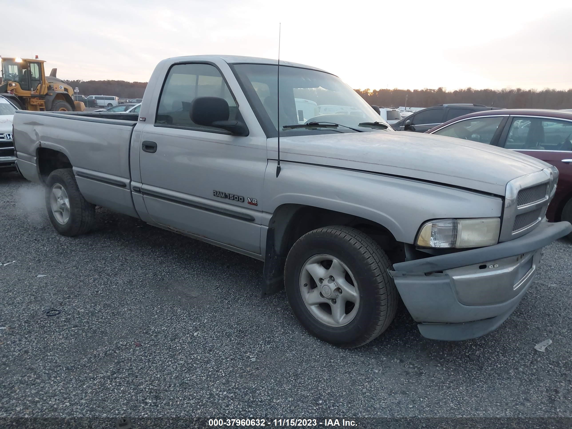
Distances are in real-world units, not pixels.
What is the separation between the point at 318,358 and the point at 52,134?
12.7 feet

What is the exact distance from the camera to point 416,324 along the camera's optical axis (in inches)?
130

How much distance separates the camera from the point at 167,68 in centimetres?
389

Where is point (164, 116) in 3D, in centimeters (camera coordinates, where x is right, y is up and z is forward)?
(-105, 85, 382)

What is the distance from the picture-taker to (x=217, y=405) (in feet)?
7.71

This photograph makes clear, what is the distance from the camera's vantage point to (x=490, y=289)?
241 cm

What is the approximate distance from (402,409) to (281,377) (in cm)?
70

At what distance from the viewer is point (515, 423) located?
2.27 meters

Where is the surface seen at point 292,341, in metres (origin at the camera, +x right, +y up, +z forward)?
(0.04, -0.86, 2.99)

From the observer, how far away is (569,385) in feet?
8.45

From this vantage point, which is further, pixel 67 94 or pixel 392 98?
pixel 392 98

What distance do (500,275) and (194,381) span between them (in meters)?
1.81

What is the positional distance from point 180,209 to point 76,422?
1.83 m

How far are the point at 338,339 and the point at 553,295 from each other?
2163 millimetres

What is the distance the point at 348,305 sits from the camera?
9.78 ft

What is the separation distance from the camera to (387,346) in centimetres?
297

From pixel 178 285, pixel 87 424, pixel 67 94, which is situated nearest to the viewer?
pixel 87 424

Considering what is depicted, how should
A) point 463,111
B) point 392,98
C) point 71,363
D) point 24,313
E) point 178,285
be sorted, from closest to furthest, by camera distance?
point 71,363 → point 24,313 → point 178,285 → point 463,111 → point 392,98

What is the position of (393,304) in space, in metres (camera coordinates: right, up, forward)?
(0.65, -0.55, 2.67)

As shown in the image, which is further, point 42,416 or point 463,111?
point 463,111

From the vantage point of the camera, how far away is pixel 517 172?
249 centimetres

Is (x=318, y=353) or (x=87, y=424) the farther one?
(x=318, y=353)

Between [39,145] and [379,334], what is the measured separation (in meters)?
4.34
